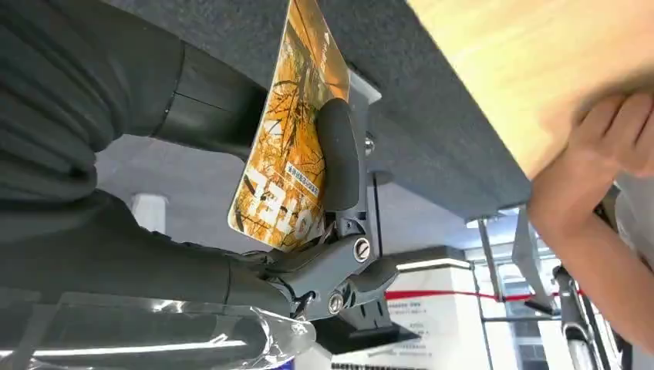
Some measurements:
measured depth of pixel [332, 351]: 90 centimeters
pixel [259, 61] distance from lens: 132 centimeters
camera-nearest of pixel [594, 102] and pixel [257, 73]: pixel [594, 102]
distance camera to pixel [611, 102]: 32 centimeters
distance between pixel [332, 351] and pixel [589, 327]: 138 centimeters
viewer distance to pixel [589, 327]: 154 centimeters
